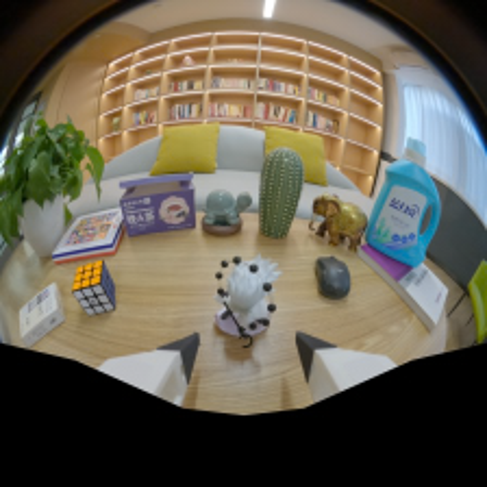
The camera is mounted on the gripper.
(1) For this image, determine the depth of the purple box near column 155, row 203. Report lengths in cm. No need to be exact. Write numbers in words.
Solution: thirty-five centimetres
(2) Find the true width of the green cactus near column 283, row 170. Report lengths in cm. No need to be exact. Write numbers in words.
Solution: seven centimetres
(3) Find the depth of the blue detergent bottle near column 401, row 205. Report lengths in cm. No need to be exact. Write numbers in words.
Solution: twenty-seven centimetres
